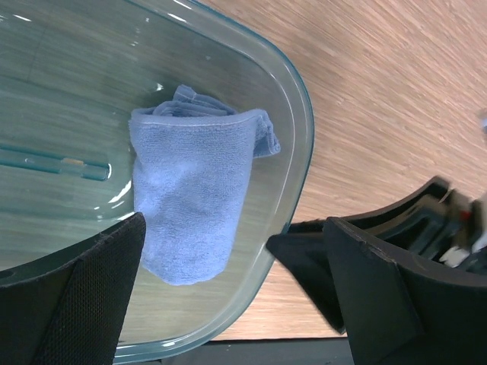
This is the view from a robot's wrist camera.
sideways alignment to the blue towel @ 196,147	1.1 in to the left.
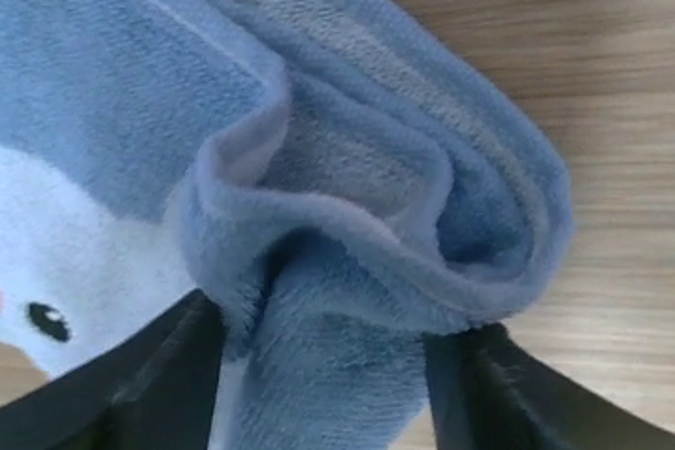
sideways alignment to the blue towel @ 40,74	2.2 in to the left.
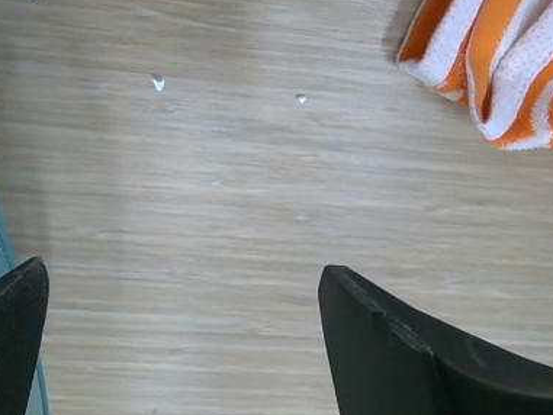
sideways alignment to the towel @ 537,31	5.7 in to the right.
